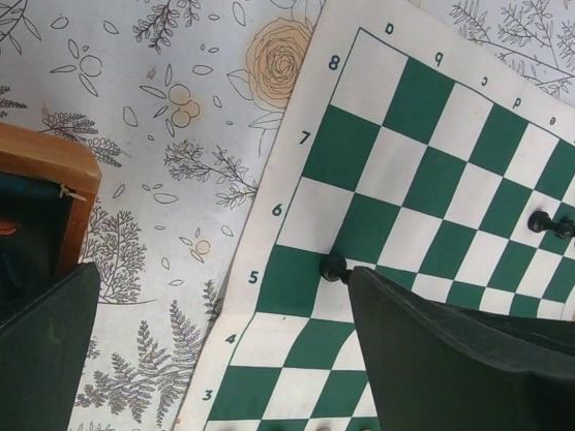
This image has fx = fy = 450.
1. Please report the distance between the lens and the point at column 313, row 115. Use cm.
~21.6 centimetres
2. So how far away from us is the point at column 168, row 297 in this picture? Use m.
~0.210 metres
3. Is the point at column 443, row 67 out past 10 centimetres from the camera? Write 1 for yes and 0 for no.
1
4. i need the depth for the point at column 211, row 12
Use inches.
~7.0 inches
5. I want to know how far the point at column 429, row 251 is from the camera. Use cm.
~29.1 centimetres
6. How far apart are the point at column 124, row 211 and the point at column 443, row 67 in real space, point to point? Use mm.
~181 millimetres
